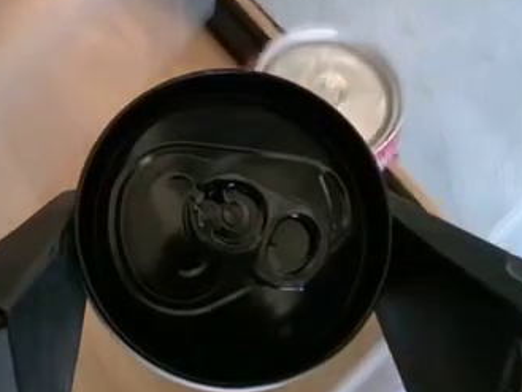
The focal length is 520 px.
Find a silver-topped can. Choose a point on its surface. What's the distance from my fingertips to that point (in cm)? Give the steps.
Where the fingertips would meet: pixel (235, 224), depth ≈ 10.9 cm
Silver-topped can: pixel (341, 70), depth ≈ 19.3 cm
Ahead = object depth - fingertip depth = 19.3 - 10.9 = 8.4 cm
Right of the fingertips ≈ 4.8 cm
Down from the fingertips ≈ -4.3 cm
Distance = √(ahead² + right² + down²) = √(8.4² + 4.8² + (-4.3)²) = 10.6 cm
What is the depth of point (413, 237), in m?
0.085
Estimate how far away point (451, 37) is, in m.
1.278
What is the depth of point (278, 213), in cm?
8.7
